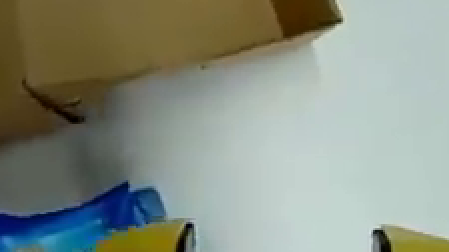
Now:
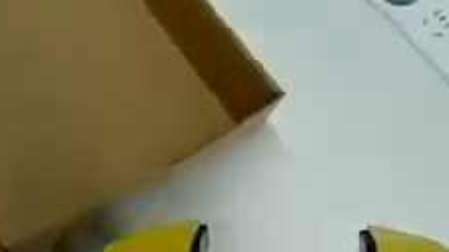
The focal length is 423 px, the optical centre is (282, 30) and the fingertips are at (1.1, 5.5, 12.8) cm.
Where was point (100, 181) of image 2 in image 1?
[142, 50]
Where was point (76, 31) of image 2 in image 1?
out of view
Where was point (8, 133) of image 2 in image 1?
out of view
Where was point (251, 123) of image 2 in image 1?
[299, 40]
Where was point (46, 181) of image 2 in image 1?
[89, 34]
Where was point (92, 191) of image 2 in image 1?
[128, 59]
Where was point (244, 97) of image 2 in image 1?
[301, 13]
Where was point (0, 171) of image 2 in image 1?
[45, 11]
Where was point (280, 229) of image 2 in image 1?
[289, 148]
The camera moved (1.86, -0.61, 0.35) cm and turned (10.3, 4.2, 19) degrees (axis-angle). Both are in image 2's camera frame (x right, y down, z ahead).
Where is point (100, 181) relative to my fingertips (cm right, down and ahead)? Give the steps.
Match in image 1: (142, 50)
Lens distortion: too large to triangulate
Estimated depth ≈ 17.5 cm
Right of the camera ≈ -8.4 cm
Down from the camera ≈ 7.0 cm
Offset = (right, down, depth) - fingertips = (-8.4, 7.0, 17.5) - (1.1, 5.5, 12.8) = (-9.5, 1.5, 4.7) cm
Is that point where the fingertips would close? no
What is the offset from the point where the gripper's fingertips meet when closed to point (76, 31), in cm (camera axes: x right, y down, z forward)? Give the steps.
Match in image 1: out of view, so can't triangulate
Estimated depth ≈ 23.3 cm
Right of the camera ≈ -12.3 cm
Down from the camera ≈ 0.0 cm
Offset = (right, down, depth) - fingertips = (-12.3, 0.0, 23.3) - (1.1, 5.5, 12.8) = (-13.4, -5.5, 10.5) cm
Is that point where the fingertips would close? no
